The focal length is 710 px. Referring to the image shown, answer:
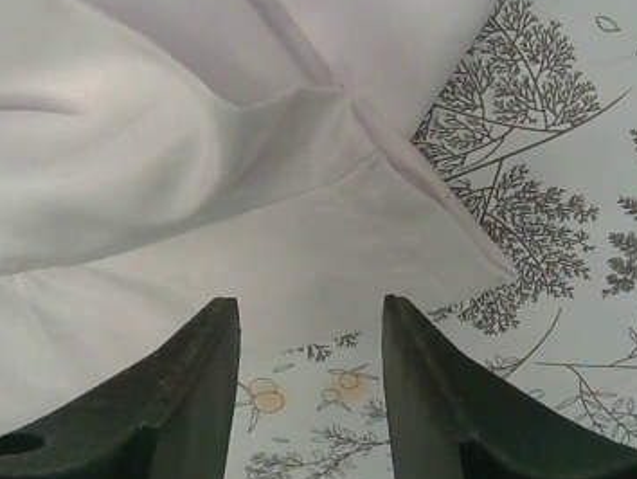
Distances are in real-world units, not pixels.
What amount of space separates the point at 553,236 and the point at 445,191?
0.037 meters

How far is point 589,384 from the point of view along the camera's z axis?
0.238 meters

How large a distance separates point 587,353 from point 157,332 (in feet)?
0.460

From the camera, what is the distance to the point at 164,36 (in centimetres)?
18.5

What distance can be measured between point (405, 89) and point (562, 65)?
4.3 centimetres

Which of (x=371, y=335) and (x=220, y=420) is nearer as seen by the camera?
(x=220, y=420)

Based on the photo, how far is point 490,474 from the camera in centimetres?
6.2

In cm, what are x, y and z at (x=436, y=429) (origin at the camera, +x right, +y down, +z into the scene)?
(1.4, 2.2, 8.3)

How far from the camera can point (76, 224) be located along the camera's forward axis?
182 mm

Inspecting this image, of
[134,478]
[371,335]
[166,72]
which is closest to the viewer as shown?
[134,478]

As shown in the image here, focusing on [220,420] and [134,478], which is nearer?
[134,478]

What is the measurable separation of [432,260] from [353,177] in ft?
0.139

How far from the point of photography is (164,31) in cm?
18.5

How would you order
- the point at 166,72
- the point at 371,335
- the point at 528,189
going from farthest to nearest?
the point at 371,335 → the point at 528,189 → the point at 166,72

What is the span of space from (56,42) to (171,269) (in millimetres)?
74

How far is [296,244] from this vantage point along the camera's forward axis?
213 millimetres

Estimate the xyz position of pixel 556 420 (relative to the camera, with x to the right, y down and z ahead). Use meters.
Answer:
(0.029, 0.022, 0.085)

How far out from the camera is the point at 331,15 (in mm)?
191

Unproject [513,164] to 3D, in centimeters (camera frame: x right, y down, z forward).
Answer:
(5.7, -2.2, 20.6)

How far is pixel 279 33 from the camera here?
0.630 feet

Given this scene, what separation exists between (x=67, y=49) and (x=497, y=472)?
0.155 m

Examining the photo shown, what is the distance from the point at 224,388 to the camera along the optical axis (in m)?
0.128

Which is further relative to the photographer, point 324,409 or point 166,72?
point 324,409
